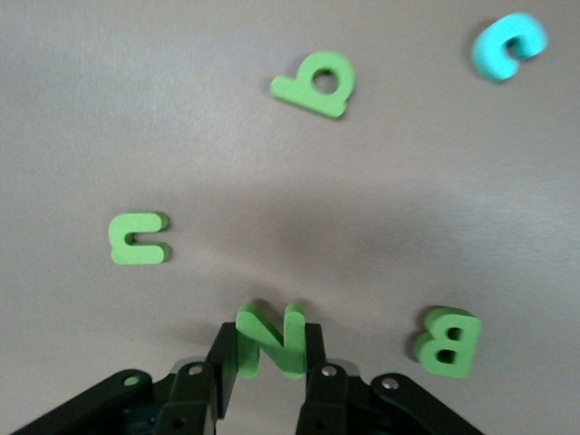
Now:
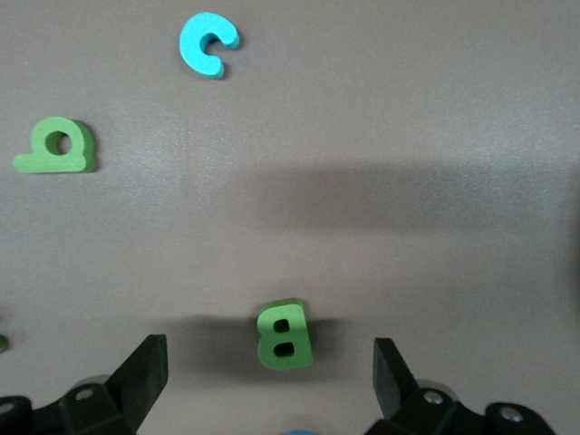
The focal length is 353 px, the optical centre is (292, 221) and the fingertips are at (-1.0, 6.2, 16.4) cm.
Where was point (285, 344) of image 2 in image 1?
[449, 351]
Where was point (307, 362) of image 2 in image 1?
[461, 375]
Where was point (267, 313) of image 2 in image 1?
[447, 318]
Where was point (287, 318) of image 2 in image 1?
[463, 328]
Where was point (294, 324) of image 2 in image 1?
[467, 336]
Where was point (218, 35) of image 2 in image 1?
[527, 41]
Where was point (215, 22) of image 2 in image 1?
[531, 26]
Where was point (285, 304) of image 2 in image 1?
[463, 314]
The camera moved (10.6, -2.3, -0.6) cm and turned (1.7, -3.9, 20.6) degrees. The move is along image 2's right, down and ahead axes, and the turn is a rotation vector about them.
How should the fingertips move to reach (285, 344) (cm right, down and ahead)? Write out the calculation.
Match in image 1: (449, 351)
Lens distortion: small
Without the rotation = (449, 351) rotated by (-1.7, 3.9, -20.6) degrees = (520, 297)
Shift in x = 520 - 285 = 235 px
Pixels from centre = 520 - 292 = 228 px
Depth = (focal length * move right - pixels from centre * move ahead) / shift = (353 * 10.6 - 228 * (-0.6)) / 235 = (3741.8 - (-136.8)) / 235 = 3878.6 / 235 = 16.5 cm
Right of the camera = (x - centre x) * depth / focal length = (285 - 292) * 16.5 / 353 = -0.3 cm
Down from the camera = (y - centre y) * depth / focal length = (344 - 221) * 16.5 / 353 = 5.7 cm
Offset = (right, down, depth) - fingertips = (-0.3, 5.7, 16.5) - (-1.0, 6.2, 16.4) = (0.7, -0.5, 0.1) cm
Would the fingertips close on that exact spot? yes
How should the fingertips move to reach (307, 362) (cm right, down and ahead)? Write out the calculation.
Match in image 1: (461, 375)
Lens distortion: small
Without the rotation = (461, 375) rotated by (-1.7, 3.9, -20.6) degrees = (542, 316)
Shift in x = 542 - 307 = 235 px
Pixels from centre = 542 - 292 = 250 px
Depth = (focal length * move right - pixels from centre * move ahead) / shift = (353 * 10.6 - 250 * (-0.6)) / 235 = (3741.8 - (-150)) / 235 = 3891.8 / 235 = 16.6 cm
Right of the camera = (x - centre x) * depth / focal length = (307 - 292) * 16.6 / 353 = 0.7 cm
Down from the camera = (y - centre y) * depth / focal length = (362 - 221) * 16.6 / 353 = 6.6 cm
Offset = (right, down, depth) - fingertips = (0.7, 6.6, 16.6) - (-1.0, 6.2, 16.4) = (1.7, 0.4, 0.2) cm
Would the fingertips close on that exact spot? yes
